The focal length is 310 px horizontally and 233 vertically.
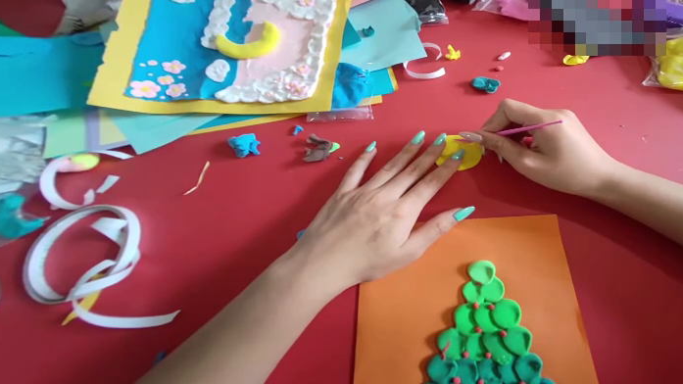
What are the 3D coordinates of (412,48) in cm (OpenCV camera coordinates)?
(6.4, -18.8, 28.3)

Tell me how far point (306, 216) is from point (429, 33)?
10.82 inches

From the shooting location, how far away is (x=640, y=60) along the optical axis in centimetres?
20.0

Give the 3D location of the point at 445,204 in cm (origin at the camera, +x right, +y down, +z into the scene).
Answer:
(7.8, 1.4, 23.5)

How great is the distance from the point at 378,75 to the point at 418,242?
0.216m

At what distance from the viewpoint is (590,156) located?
159mm

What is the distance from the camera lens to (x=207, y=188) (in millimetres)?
329

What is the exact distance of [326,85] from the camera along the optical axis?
29.9 cm

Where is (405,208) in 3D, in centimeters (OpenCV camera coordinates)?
(4.5, 1.6, 22.6)

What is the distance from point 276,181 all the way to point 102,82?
209 millimetres

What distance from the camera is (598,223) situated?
0.192m

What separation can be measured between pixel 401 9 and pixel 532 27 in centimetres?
14.6

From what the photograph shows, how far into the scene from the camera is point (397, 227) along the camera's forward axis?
22.3 cm

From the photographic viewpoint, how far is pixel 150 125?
37.5cm

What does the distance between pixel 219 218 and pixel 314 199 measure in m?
0.081

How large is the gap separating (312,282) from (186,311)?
0.113m

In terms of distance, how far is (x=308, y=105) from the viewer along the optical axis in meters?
0.304

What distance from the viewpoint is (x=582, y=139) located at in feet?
0.520
